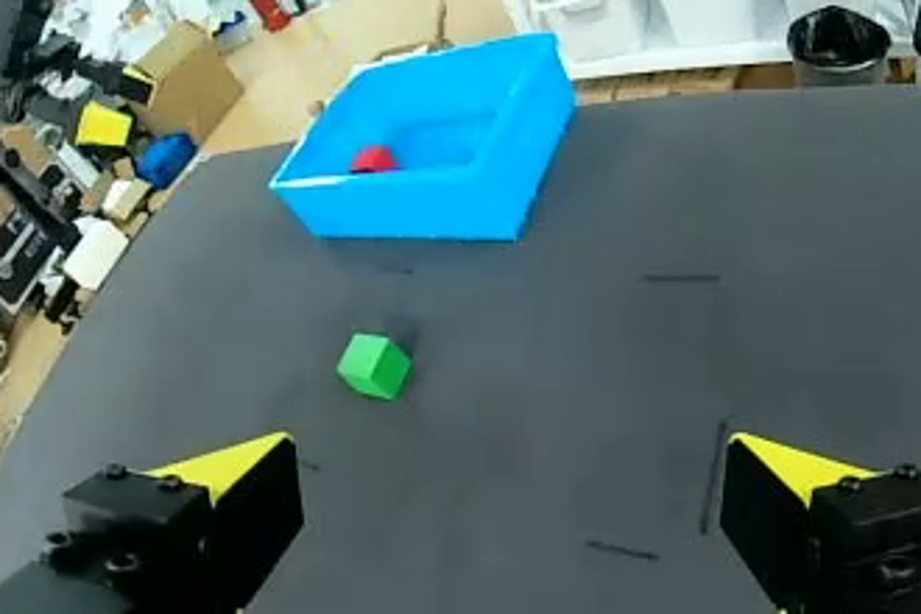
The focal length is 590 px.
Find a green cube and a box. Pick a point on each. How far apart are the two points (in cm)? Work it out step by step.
Green cube: at (369, 367), depth ≈ 34.7 cm
Box: at (428, 196), depth ≈ 40.6 cm
Offset across the image ≈ 11.1 cm
Depth offset = 40.6 − 34.7 = 5.9 cm
Distance = √(offset across the image² + depth offset²) = √(11.1² + 5.9²) = 12.6 cm
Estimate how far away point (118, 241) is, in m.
2.281
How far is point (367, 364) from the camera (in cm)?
35.0
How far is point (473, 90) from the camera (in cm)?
52.7
